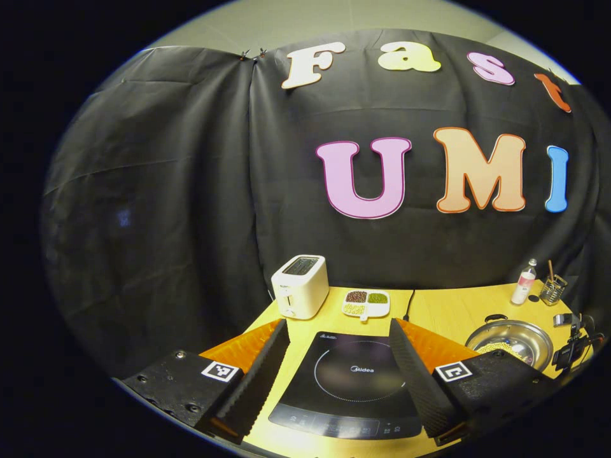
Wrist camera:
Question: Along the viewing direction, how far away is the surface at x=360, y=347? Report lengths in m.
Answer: 0.356 m

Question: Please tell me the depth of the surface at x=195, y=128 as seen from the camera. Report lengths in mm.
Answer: 544 mm

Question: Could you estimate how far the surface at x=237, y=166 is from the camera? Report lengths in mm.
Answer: 698 mm

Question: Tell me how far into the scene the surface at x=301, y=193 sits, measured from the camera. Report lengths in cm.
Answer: 68.0 cm

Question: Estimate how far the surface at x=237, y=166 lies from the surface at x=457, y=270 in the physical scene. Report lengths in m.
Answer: 0.891 m

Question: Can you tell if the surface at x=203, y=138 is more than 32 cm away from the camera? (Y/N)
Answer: Y

